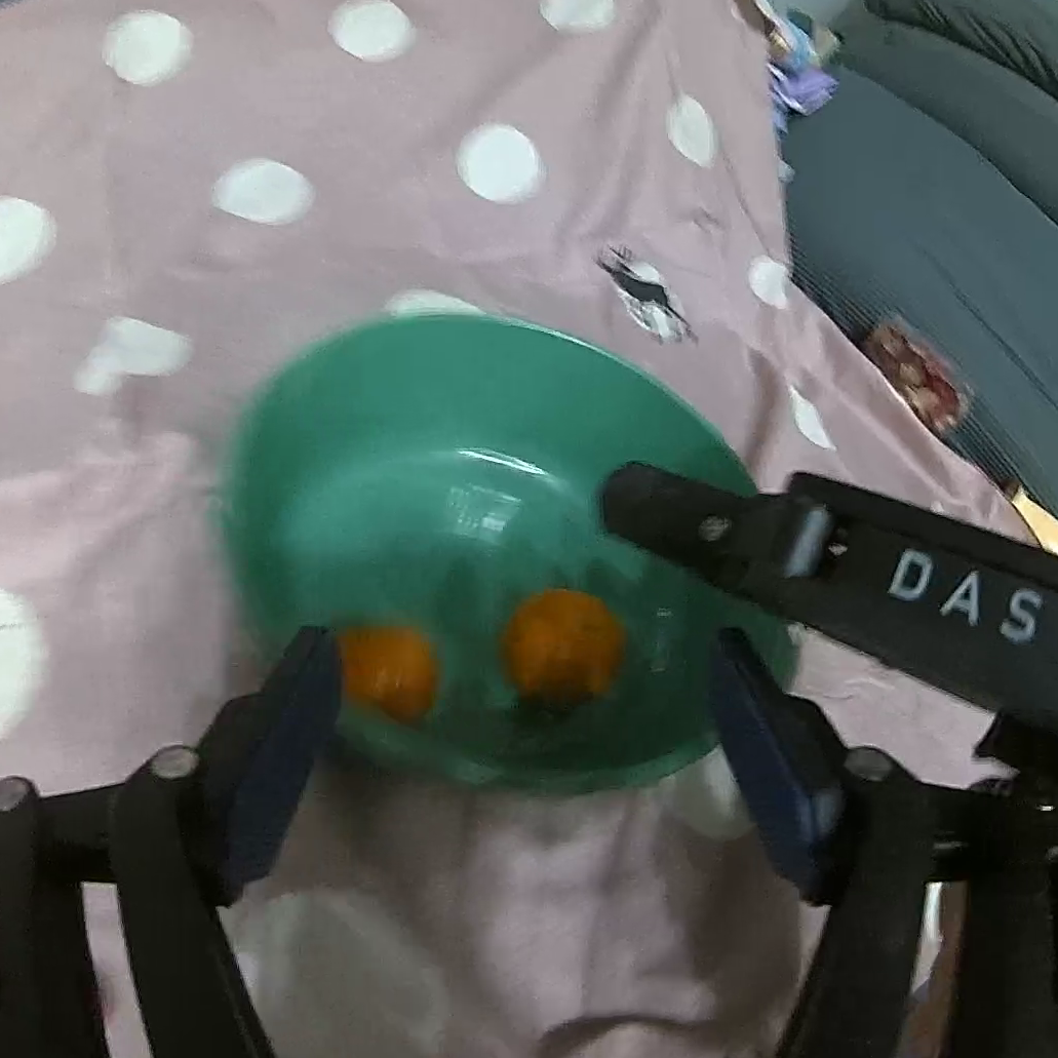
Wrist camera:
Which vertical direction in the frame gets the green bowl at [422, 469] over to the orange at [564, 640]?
Down
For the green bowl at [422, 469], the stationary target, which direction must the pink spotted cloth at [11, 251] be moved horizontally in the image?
Right
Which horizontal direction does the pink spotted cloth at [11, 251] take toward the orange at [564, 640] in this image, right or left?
Right
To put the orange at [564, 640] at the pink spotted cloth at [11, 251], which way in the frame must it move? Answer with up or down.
Up
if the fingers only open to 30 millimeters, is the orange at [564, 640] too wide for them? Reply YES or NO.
YES
